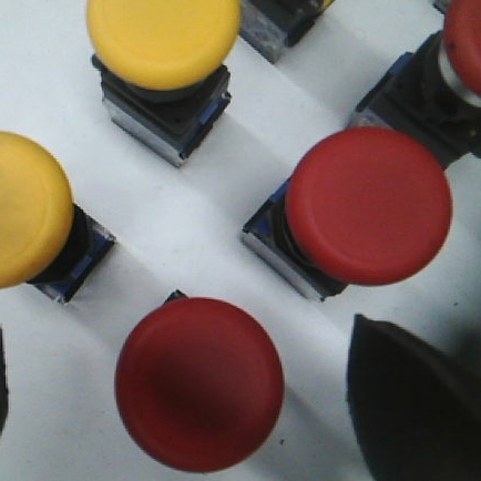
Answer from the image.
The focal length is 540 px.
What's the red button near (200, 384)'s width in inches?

1.5 inches

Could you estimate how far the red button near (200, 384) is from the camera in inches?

4.8 inches

